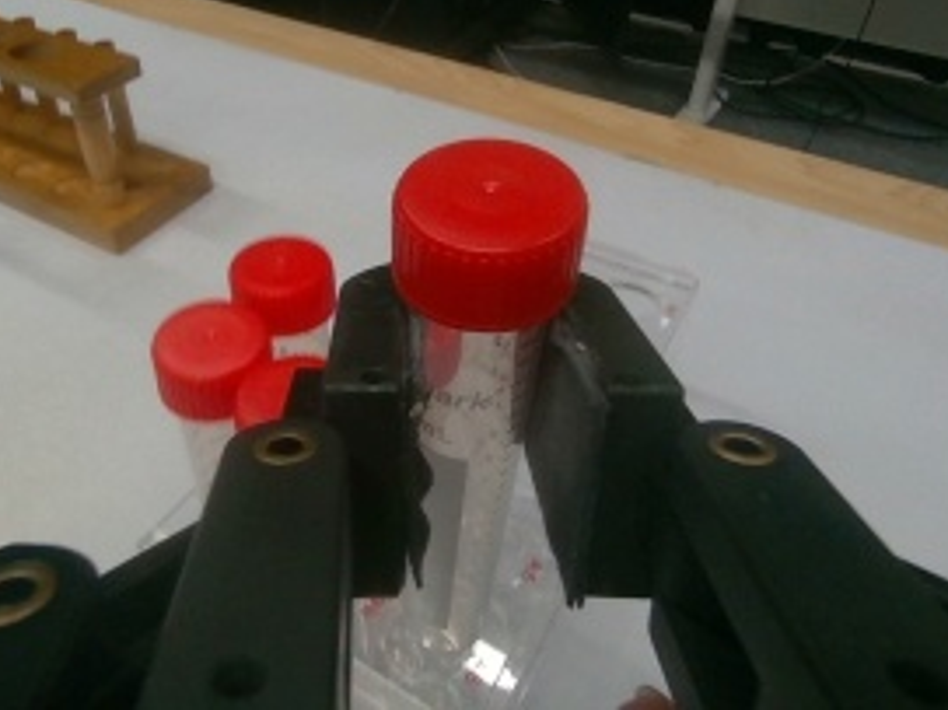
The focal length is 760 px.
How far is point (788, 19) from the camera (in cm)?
154.1
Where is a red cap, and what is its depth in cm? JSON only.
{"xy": [211, 341], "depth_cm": 13.4}
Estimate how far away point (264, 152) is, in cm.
42.9
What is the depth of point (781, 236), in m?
0.367
